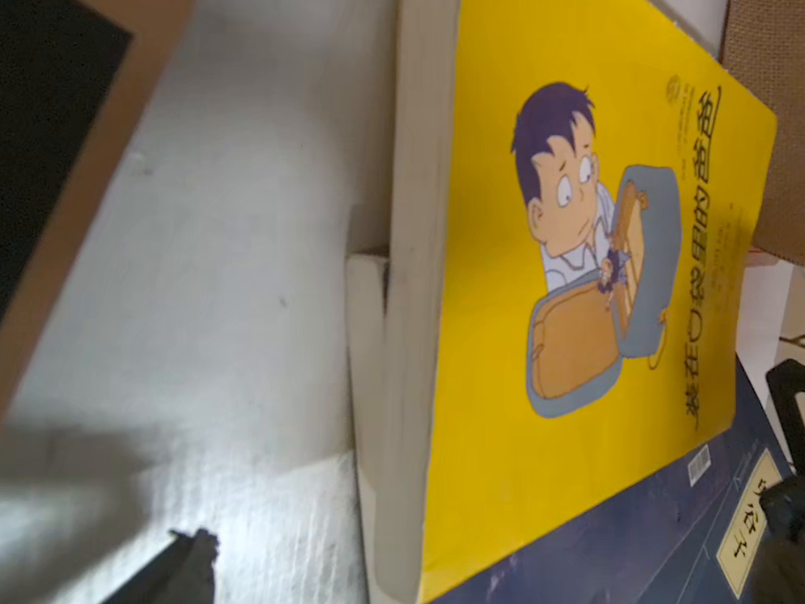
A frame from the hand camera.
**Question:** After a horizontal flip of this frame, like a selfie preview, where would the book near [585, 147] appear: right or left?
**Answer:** left

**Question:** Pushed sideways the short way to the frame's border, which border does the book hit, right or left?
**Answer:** right

